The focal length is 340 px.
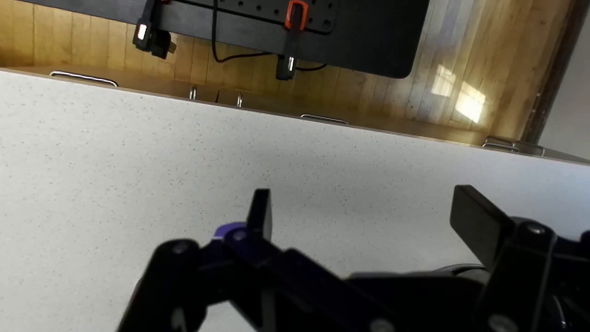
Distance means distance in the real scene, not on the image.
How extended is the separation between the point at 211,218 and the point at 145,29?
0.984 ft

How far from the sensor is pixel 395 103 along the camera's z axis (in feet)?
4.905

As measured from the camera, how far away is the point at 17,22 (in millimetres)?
1120

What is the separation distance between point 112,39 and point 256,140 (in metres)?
0.962

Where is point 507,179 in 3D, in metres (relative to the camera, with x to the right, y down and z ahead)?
(0.415, 0.035, 0.668)

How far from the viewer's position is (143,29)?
42.9cm

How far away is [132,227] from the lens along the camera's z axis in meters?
0.540

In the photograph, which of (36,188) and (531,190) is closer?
(36,188)

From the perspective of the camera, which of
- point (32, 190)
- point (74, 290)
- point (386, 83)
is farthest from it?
point (386, 83)

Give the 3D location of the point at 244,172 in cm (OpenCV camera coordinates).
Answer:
(-8.8, 1.7, 55.3)

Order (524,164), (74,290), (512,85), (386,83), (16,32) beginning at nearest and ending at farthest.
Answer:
(74,290) → (524,164) → (16,32) → (386,83) → (512,85)

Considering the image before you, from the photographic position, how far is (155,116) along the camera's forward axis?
0.502 metres

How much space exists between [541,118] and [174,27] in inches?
70.94

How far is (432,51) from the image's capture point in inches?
57.56

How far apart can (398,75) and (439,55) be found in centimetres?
107.3

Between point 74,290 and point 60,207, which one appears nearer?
point 60,207

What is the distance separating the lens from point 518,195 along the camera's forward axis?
2.247ft

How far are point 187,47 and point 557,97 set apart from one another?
168.4cm

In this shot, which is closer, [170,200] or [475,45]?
[170,200]

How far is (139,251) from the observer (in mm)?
553

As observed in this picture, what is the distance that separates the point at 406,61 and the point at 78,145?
521 millimetres

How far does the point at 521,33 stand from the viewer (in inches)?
60.19

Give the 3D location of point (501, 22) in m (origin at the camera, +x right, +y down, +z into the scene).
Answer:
(0.902, -0.618, 1.495)
